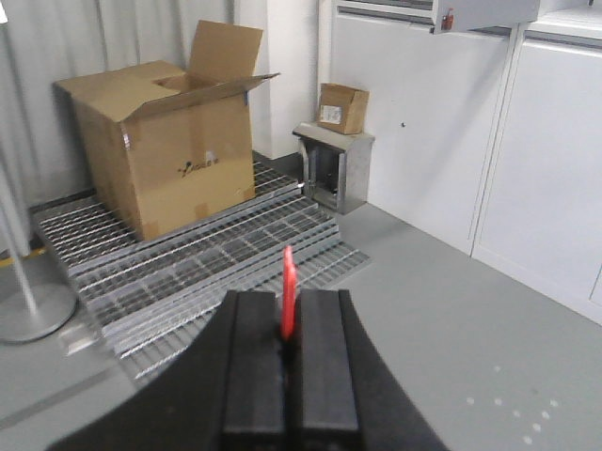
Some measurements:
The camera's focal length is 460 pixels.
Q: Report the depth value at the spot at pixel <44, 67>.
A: Estimated at 175.8 cm.
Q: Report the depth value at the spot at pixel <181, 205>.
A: Estimated at 162.4 cm.
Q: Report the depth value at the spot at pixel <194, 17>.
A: Estimated at 196.6 cm.
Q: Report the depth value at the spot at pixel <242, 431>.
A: Estimated at 7.4 cm.
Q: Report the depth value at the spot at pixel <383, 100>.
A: Estimated at 197.7 cm.
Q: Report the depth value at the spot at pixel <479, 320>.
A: Estimated at 153.8 cm.
